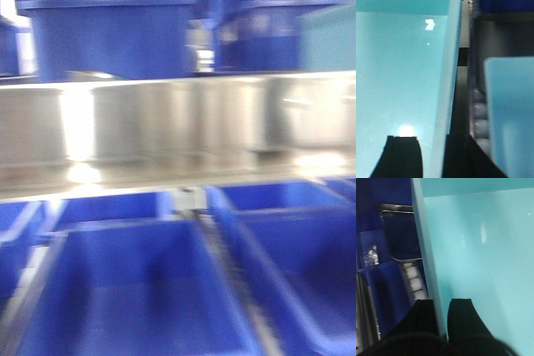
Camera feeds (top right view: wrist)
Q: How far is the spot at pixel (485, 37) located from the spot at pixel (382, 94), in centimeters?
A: Roughly 43.4 centimeters in a straight line.
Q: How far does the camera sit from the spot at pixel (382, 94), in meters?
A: Close to 0.202 meters.
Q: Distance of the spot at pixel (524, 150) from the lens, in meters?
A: It's 0.372 meters away.
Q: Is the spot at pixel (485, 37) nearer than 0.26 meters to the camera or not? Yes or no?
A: No
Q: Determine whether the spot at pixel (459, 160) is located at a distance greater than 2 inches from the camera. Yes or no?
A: Yes
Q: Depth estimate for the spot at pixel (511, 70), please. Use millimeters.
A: The camera is 340 millimeters from the spot at pixel (511, 70).
